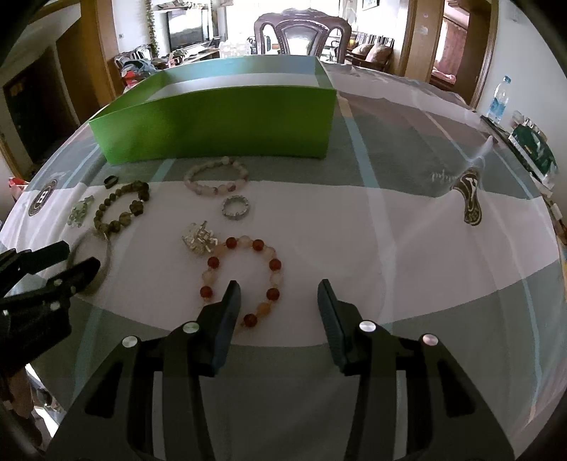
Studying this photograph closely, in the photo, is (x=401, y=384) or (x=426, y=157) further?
(x=426, y=157)

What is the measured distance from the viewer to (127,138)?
0.18 m

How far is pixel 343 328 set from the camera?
0.08 meters

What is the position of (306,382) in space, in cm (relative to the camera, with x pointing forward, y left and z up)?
(9.6, -1.4, -8.2)

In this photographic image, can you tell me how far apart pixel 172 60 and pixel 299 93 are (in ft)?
12.62

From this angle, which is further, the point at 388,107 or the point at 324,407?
the point at 388,107

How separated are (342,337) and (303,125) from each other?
6.68 inches

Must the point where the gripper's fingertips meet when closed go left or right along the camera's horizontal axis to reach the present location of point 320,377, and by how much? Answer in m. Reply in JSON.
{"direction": "right", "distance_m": 0.021}

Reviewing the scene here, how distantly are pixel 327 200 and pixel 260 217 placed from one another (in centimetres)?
5.7

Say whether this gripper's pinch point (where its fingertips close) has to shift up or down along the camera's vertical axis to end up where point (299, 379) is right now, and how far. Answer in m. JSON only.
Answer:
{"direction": "down", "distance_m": 0.043}

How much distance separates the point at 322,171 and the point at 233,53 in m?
5.01

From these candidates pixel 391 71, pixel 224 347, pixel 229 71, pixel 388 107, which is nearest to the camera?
pixel 224 347

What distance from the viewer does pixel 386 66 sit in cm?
173.4

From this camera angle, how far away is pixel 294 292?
129 millimetres

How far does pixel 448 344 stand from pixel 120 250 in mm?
257

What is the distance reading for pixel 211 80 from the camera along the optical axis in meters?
0.30

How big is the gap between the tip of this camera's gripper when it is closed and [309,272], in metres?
0.02

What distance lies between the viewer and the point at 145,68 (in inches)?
73.65

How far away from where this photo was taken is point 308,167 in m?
0.20

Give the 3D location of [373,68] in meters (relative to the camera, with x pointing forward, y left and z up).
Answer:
(1.818, -1.066, 1.852)

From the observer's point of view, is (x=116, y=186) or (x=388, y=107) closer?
(x=116, y=186)

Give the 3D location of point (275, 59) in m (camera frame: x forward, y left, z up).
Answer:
(0.275, 0.007, 0.278)

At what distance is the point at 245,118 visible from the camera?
17.4 cm

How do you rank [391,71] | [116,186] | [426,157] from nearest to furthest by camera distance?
[116,186] → [426,157] → [391,71]

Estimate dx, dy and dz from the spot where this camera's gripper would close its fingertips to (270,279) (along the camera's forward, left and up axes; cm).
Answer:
(0.5, 0.7, 0.6)

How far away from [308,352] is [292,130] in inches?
6.87

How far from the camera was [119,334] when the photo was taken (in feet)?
0.34
